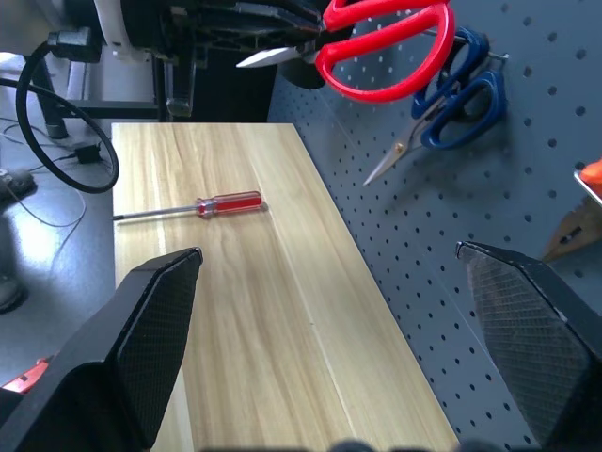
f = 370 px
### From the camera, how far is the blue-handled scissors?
Around 27.3 cm

